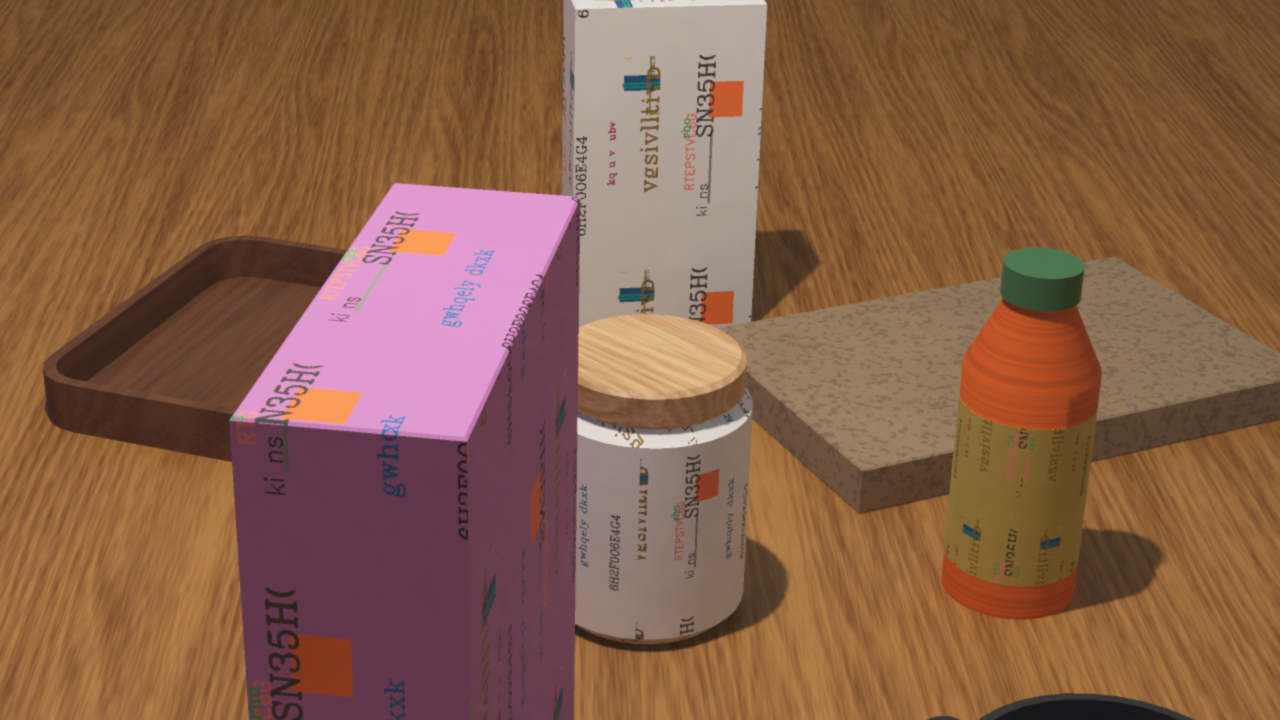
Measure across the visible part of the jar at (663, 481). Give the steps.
Physical span ~ 12.3 cm
Edge pixels: (662, 642), (666, 315)
Span in the image = sqrt((666 - 662)**2 + (642 - 315)**2) = 327 px
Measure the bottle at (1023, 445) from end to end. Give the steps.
Physical span ~ 14.5 cm
Edge pixels: (1005, 618), (1044, 248)
Span in the image = sqrt((1044 - 1005)**2 + (618 - 248)**2) = 372 px
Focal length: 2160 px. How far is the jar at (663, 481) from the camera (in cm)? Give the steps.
Depth = focal length * physical span / span in the image = 2160 * 12.3 / 327 = 81.2 cm
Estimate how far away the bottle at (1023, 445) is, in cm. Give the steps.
Depth = focal length * physical span / span in the image = 2160 * 14.5 / 372 = 84.2 cm
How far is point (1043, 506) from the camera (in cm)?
81.4
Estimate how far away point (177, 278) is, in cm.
106.4
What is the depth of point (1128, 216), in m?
1.224
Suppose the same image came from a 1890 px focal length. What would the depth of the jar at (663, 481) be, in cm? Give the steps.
Depth = focal length * physical span / span in the image = 1890 * 12.3 / 327 = 71.1 cm
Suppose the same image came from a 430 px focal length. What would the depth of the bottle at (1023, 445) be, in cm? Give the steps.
Depth = focal length * physical span / span in the image = 430 * 14.5 / 372 = 16.8 cm
